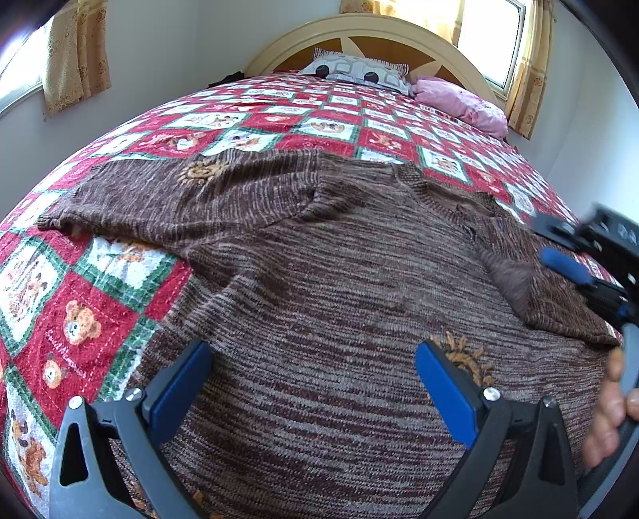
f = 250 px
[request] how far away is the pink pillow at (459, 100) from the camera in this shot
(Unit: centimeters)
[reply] 85.9 cm.
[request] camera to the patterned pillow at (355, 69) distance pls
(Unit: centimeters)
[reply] 96.6 cm.
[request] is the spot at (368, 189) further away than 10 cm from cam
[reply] Yes.
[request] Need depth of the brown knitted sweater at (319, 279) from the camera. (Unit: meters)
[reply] 0.141 m.
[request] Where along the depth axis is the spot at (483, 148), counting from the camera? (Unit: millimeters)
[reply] 521 mm.
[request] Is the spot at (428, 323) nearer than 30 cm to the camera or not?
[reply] Yes.
